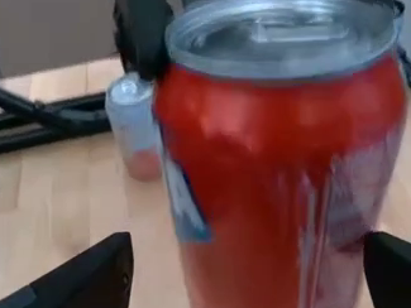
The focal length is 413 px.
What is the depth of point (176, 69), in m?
0.093
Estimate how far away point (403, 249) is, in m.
0.092
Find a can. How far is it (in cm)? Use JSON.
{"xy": [281, 177], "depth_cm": 8.4}
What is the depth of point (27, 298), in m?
0.071
